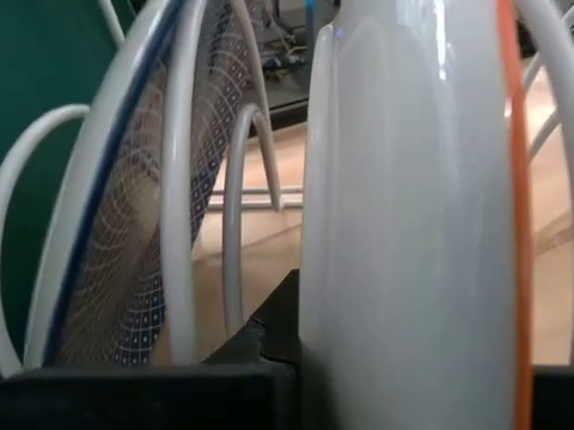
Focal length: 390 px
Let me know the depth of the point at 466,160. Approximately 5.4 cm.
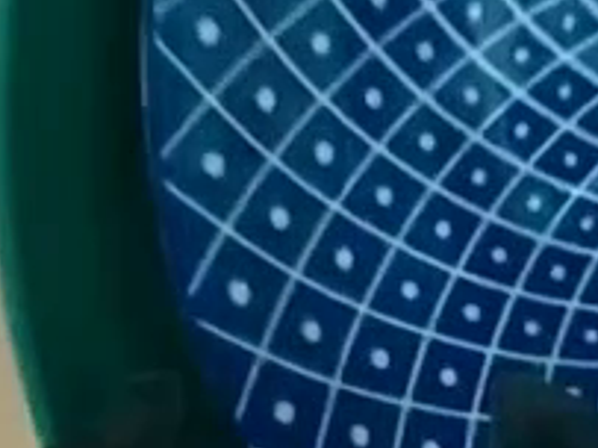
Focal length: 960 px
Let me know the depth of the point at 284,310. Approximately 12.9 cm.
